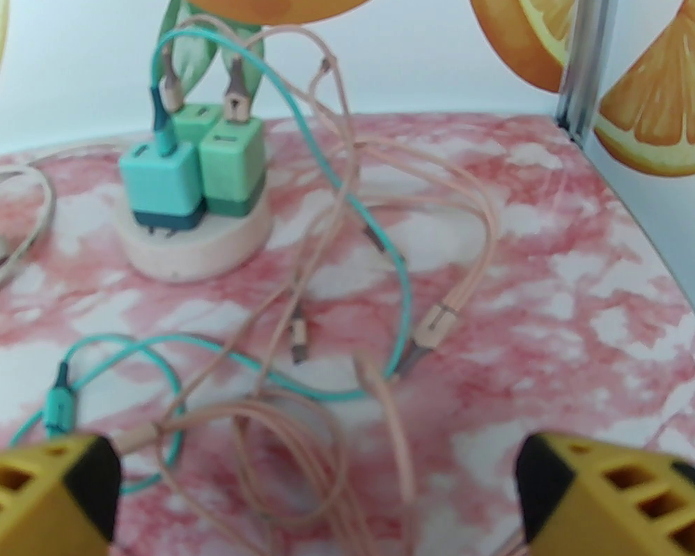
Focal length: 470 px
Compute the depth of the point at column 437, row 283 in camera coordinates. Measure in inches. around 10.3 inches
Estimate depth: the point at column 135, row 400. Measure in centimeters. around 20.4 centimeters
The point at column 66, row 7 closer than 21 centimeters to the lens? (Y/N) N
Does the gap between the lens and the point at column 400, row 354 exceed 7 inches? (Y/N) Y
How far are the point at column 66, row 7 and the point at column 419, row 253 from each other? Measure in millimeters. around 386 millimeters
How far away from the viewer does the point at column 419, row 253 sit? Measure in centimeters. around 27.9 centimeters
